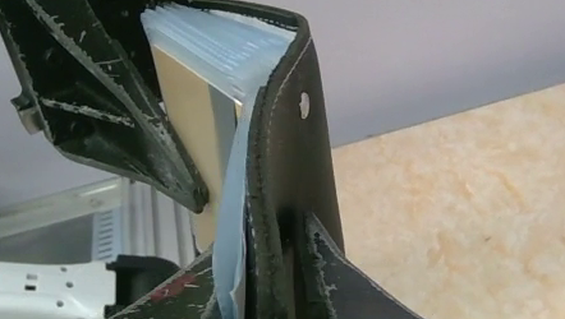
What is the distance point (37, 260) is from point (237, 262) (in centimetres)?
68.6

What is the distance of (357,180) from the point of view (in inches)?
28.42

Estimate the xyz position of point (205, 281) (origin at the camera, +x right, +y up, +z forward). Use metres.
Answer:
(-0.013, -0.021, 0.095)

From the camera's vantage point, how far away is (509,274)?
588mm

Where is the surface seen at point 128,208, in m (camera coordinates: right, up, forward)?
(-0.207, -0.066, 0.747)

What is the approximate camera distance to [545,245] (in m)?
0.606

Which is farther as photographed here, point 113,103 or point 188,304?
point 113,103

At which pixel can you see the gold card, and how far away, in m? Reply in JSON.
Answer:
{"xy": [196, 109], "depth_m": 0.167}

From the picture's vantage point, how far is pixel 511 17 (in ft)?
2.482

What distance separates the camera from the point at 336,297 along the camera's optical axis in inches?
3.47

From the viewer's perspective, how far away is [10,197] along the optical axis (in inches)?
30.51

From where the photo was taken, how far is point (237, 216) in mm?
109

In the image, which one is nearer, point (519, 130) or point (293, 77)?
point (293, 77)

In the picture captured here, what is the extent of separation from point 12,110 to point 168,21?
0.586 m

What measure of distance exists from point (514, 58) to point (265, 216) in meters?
0.797

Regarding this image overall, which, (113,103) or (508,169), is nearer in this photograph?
(113,103)

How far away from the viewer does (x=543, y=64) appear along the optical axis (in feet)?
2.702

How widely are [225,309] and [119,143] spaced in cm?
13.6
